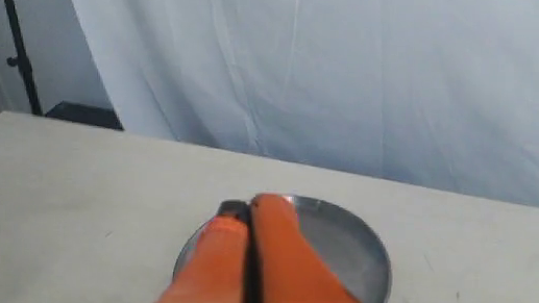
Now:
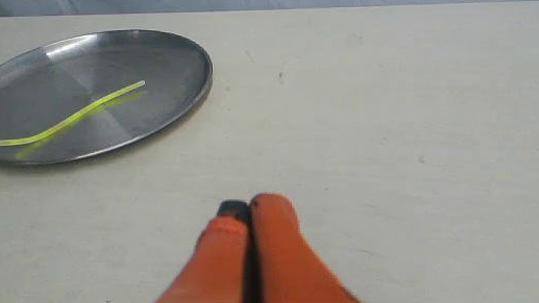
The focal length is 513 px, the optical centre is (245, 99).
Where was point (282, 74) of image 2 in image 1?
[459, 293]
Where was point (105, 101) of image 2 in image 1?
hidden
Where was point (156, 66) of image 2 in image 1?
[337, 249]
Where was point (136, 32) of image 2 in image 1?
[318, 203]
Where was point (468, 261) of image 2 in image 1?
out of view
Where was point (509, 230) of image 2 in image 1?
out of view
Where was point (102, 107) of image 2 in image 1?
hidden
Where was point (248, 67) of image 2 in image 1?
[425, 273]
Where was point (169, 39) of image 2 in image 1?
[349, 218]
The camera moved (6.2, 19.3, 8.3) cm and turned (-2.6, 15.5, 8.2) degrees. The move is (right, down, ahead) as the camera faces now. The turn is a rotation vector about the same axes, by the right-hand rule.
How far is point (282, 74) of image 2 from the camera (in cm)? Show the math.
Same point in image 1: (459, 293)
Lens distortion: small
Corrected for the turn = (459, 293) rotated by (2.6, -15.5, -8.2) degrees = (329, 233)
Parallax in y = 233 - 74 = 159 px
Pixels from centre = 233 - 99 = 134 px
Depth = (focal length × move down - pixels from centre × move ahead) / parallax = (513 × 19.3 - 134 × 8.3) / 159 = (9900.9 - 1112.2) / 159 = 8788.7 / 159 = 55.3 cm
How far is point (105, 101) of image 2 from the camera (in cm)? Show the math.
Same point in image 1: hidden, so can't triangulate
Depth by eye ≈ 53.3 cm
